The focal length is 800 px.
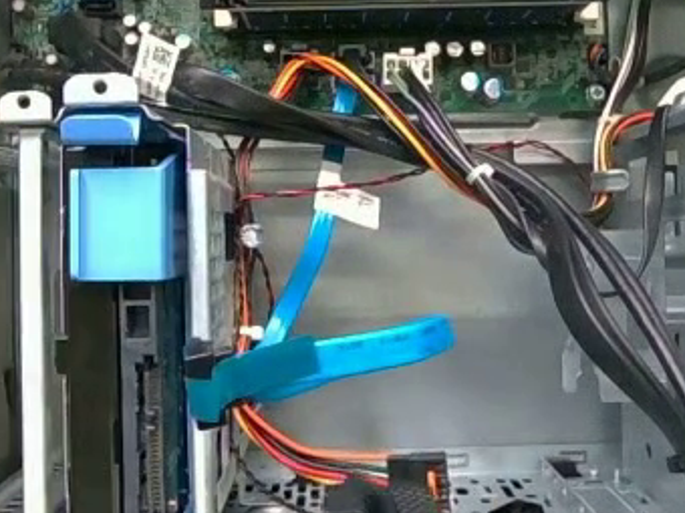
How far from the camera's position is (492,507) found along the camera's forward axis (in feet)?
0.991

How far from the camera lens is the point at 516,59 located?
0.322m

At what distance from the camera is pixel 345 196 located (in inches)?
10.97

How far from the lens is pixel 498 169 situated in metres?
0.272

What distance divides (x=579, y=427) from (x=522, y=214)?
0.126 metres

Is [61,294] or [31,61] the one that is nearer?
[61,294]

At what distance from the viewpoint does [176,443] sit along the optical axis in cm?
19.8

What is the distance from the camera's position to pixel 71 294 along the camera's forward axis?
187 mm

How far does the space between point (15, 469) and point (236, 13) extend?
0.200 meters

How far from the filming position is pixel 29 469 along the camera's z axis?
0.187 m

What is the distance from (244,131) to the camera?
0.266 m

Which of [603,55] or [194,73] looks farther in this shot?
[603,55]

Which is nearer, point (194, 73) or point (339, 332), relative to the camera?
point (194, 73)

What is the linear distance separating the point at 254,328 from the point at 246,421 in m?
0.032

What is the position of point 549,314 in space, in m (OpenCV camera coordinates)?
(0.088, 0.025, 0.345)

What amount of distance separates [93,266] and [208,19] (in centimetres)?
17.0

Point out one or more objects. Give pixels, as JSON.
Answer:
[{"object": "blue data cable", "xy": [329, 363]}]

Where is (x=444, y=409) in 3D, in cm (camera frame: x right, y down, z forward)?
(4.3, 6.5, 34.5)
